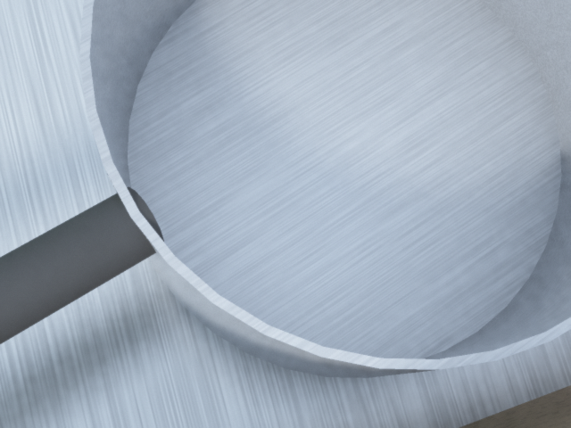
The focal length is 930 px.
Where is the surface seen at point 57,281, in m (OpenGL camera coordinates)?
(-0.064, -0.019, -0.260)

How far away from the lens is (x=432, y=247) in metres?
0.39

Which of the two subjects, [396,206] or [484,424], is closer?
[484,424]

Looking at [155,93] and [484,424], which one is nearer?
[484,424]

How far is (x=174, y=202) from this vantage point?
38.5 centimetres

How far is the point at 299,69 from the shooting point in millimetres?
403

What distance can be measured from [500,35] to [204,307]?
0.661 feet

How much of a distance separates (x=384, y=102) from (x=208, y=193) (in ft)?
0.28

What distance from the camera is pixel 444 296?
387 millimetres

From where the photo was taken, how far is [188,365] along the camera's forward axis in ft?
1.23

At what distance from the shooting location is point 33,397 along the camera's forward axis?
367 millimetres

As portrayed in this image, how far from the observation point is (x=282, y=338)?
26.6 cm

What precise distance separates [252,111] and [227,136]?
16 mm

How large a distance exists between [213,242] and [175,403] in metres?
0.07

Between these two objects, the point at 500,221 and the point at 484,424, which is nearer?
the point at 484,424

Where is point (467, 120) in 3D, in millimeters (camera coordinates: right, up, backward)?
(79, 41, -405)

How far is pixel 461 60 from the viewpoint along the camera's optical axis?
0.41 metres

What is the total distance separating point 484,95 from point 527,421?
15.2 cm

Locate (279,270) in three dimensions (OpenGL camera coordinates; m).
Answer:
(-0.002, -0.023, -0.383)

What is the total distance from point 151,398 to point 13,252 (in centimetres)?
12.7

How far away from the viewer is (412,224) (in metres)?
0.39
